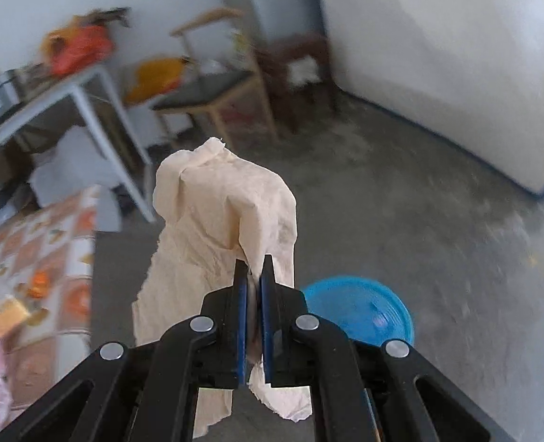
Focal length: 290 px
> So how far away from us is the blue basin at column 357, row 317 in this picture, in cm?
approx. 56.2 centimeters
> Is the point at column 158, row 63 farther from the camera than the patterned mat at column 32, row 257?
yes
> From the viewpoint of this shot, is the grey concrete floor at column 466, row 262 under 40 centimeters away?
no
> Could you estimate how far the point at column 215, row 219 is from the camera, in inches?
approx. 4.7 inches
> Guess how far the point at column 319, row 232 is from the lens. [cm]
approx. 95.1 centimeters
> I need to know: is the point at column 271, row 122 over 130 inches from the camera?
no
